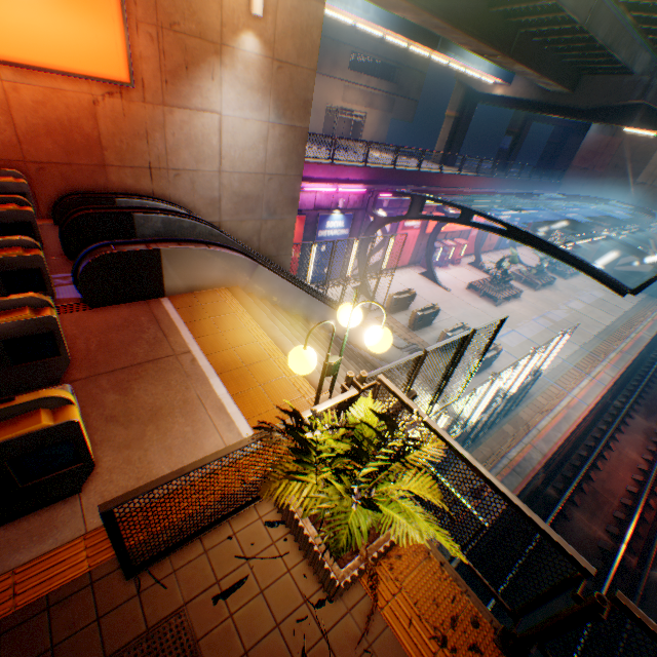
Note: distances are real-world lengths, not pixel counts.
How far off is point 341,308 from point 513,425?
557 inches

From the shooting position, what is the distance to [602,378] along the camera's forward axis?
18859 millimetres

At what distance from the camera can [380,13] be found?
62.5 feet

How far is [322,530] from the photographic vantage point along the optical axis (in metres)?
3.14

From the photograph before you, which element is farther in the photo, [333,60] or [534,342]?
[333,60]

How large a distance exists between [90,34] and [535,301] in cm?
2918

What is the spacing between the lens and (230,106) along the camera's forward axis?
9203 mm

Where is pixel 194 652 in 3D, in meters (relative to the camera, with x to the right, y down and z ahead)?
(-1.07, 2.58, 2.62)

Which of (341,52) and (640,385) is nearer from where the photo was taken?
(640,385)

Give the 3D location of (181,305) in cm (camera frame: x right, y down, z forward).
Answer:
(-284, -44, 632)

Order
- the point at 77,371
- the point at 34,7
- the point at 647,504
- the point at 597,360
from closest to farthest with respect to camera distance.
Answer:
1. the point at 77,371
2. the point at 34,7
3. the point at 647,504
4. the point at 597,360

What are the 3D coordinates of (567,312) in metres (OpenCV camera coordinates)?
(18.58, -1.24, 25.58)

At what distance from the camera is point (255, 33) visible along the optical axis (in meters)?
8.62

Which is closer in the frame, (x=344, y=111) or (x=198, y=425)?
(x=198, y=425)

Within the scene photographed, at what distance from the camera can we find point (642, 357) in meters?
25.0

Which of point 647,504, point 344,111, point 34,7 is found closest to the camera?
point 34,7

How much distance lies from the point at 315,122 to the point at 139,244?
3812 cm

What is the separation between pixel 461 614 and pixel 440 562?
0.44 metres

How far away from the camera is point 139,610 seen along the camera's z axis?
2754mm

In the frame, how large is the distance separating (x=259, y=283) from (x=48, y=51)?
611 centimetres

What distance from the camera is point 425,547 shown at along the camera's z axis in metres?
3.58

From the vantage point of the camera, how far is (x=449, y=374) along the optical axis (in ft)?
20.3

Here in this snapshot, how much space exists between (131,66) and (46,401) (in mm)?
8238
